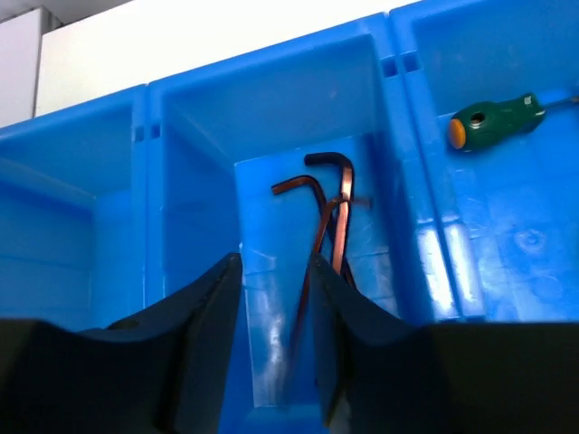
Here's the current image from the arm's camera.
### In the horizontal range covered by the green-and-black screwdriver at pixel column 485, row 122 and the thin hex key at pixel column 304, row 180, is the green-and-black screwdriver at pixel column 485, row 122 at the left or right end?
right

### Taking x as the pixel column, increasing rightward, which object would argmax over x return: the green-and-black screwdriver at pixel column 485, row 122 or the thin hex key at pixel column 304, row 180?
the green-and-black screwdriver

